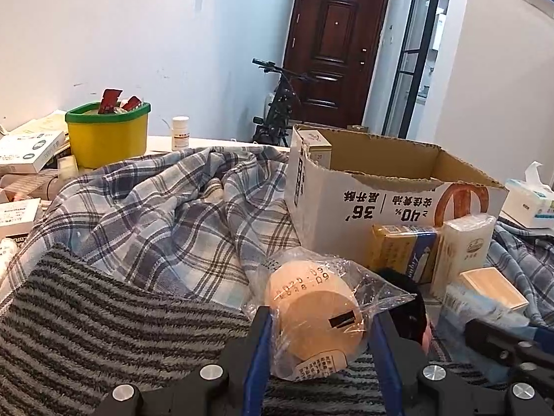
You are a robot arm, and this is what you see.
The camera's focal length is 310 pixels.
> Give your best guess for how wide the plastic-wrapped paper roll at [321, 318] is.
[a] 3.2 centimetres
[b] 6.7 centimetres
a
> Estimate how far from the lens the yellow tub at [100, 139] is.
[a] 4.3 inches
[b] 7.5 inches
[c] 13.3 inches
c
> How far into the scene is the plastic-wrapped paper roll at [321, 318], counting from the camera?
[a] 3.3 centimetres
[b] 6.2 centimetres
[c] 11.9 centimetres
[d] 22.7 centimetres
c
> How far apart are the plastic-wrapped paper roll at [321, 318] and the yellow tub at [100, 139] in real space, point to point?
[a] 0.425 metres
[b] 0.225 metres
a
